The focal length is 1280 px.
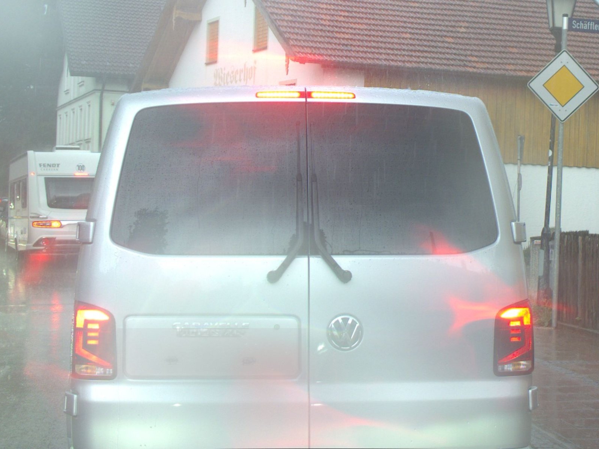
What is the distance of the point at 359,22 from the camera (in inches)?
1276

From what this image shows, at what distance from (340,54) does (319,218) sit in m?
26.2

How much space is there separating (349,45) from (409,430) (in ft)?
88.2

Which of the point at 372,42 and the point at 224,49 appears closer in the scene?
the point at 372,42

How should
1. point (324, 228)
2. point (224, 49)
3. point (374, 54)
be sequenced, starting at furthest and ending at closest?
point (224, 49) → point (374, 54) → point (324, 228)

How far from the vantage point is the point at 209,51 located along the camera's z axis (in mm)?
39522

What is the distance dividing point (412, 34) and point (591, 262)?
19234mm

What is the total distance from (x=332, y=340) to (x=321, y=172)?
61cm

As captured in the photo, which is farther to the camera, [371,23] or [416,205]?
[371,23]

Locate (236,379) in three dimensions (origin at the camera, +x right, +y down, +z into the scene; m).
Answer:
(-0.23, 0.56, 4.67)

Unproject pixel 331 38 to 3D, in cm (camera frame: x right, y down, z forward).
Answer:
(78, -449, 3107)

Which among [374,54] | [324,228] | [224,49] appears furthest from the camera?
[224,49]

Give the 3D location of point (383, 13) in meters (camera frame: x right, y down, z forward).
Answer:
(2.17, -5.40, 33.01)

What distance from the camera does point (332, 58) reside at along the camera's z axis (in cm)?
3019

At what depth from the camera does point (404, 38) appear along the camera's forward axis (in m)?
32.1

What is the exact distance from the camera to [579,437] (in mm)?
7723

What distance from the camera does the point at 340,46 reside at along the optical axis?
3079 centimetres

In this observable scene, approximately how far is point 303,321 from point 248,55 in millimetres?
32102

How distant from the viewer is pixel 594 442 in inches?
303

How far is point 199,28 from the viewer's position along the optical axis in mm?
39931

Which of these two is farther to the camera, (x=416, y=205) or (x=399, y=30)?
(x=399, y=30)

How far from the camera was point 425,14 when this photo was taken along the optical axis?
33701 millimetres

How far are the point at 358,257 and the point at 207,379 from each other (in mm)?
707
